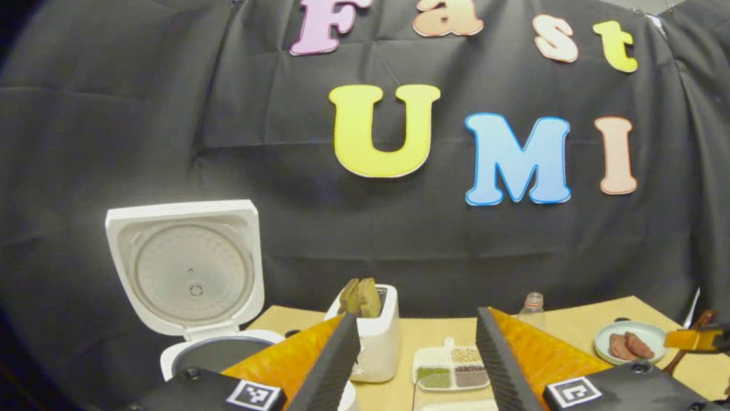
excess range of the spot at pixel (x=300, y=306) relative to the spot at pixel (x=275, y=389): 908 millimetres.
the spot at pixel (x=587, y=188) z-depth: 775 millimetres.
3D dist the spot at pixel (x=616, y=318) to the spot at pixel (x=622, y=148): 664 millimetres.
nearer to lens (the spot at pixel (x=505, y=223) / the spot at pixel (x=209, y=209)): The spot at pixel (x=209, y=209).
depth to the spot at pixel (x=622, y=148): 721 millimetres.
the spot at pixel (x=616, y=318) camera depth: 536 millimetres.
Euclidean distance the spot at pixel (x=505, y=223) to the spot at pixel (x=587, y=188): 328 millimetres.
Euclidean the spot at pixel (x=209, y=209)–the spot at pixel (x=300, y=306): 726 millimetres.
